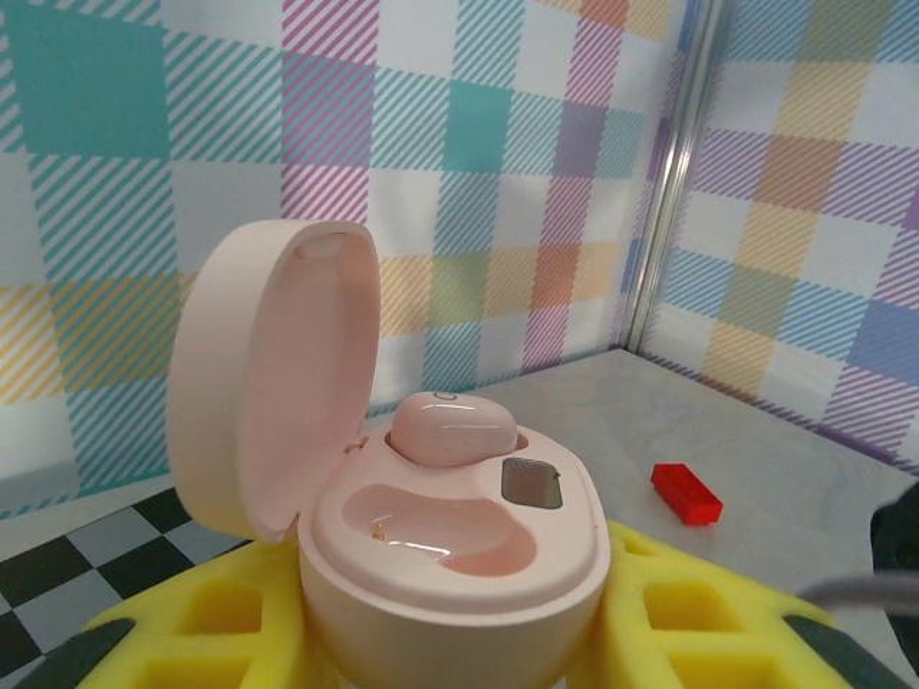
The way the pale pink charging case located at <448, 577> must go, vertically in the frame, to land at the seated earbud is up.
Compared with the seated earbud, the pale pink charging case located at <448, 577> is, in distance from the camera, closer.
